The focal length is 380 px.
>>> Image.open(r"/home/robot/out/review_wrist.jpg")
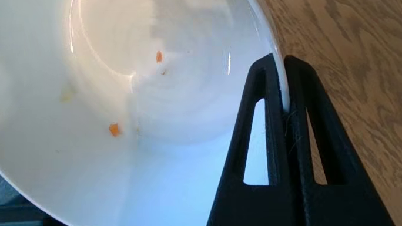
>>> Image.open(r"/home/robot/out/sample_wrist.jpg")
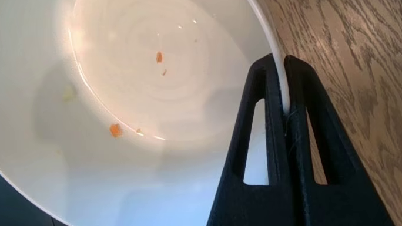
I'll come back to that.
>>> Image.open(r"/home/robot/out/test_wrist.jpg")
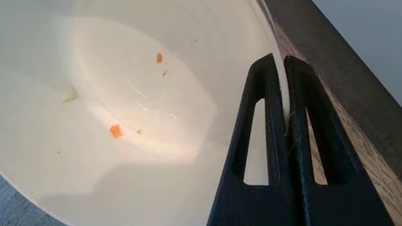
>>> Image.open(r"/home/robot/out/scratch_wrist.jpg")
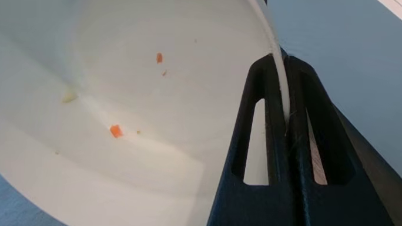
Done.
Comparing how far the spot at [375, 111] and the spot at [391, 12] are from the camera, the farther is the spot at [375, 111].
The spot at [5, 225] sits 82 centimetres from the camera.
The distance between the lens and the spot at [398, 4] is 46 centimetres.
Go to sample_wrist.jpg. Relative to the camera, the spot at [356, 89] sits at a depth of 61 centimetres.
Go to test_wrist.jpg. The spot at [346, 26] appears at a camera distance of 61 centimetres.
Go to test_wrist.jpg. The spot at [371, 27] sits 54 centimetres from the camera.
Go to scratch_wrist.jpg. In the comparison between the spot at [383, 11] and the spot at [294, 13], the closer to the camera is the spot at [383, 11].
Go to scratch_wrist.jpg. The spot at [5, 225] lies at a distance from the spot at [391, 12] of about 80 centimetres.
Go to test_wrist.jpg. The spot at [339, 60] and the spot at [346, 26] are 15 centimetres apart.
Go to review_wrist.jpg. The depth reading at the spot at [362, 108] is 64 centimetres.
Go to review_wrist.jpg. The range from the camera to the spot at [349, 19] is 57 centimetres.
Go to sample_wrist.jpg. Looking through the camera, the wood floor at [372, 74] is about 60 centimetres away.
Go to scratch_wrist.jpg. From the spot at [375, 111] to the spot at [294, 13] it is 24 centimetres.
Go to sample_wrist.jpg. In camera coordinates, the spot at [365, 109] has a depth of 61 centimetres.
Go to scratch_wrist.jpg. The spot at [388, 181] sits 75 centimetres from the camera.
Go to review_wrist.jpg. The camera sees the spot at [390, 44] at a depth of 58 centimetres.
